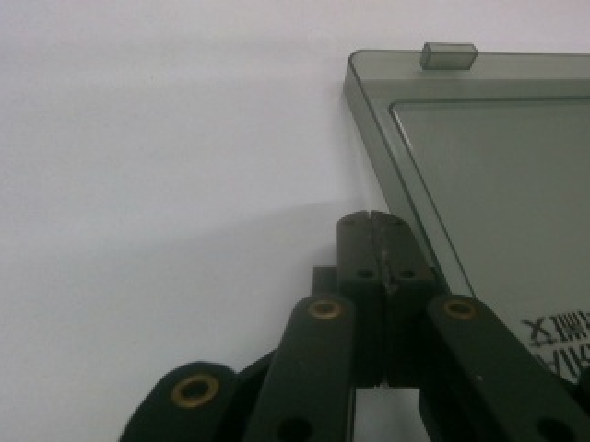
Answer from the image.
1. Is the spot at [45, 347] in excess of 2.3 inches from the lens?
Yes
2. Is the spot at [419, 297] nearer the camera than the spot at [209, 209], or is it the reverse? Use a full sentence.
The nearer to the camera, of the spot at [419, 297] and the spot at [209, 209], is the spot at [419, 297].
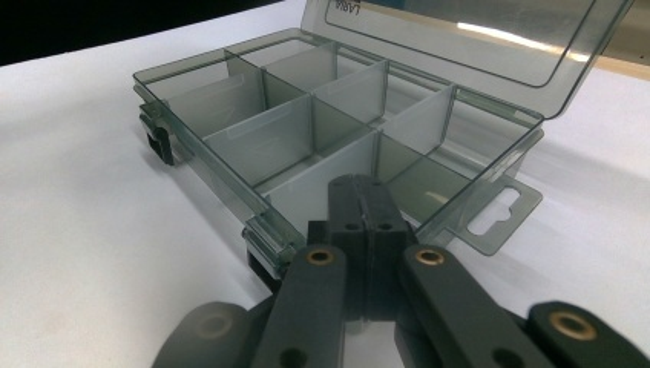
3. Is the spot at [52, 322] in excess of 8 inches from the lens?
No
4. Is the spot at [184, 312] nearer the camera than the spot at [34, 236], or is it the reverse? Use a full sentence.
The nearer to the camera, of the spot at [184, 312] and the spot at [34, 236], is the spot at [184, 312].
